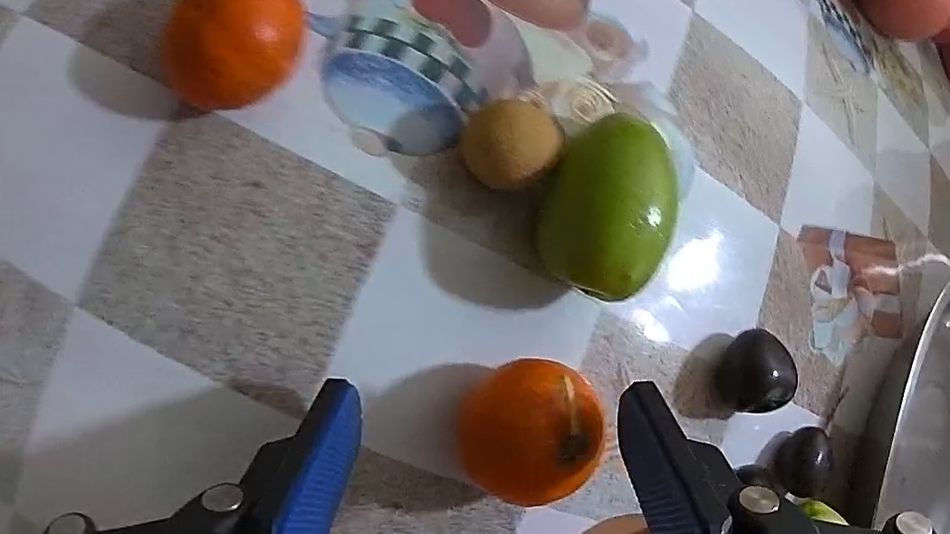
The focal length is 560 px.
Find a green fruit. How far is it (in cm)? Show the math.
Position in the image: (608, 213)
Edges: (553, 177), (673, 232)
Apparent size = √((673 - 553)² + (232 - 177)²) = 132 px
True size ≈ 3.4 cm
Depth = focal length × true size / apparent size = 560 × 3.4 / 132 = 14.4 cm
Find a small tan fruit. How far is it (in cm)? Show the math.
Position in the image: (512, 143)
Edges: (467, 168), (554, 119)
Apparent size = √((554 - 467)² + (168 - 119)²) = 100 px
True size ≈ 2.6 cm
Depth = focal length × true size / apparent size = 560 × 2.6 / 100 = 14.6 cm
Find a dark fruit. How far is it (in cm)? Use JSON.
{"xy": [753, 367], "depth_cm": 15.8}
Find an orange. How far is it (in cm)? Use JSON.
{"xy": [235, 33], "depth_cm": 10.8}
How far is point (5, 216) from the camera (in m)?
0.106
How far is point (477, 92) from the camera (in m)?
0.158
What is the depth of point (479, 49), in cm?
16.1
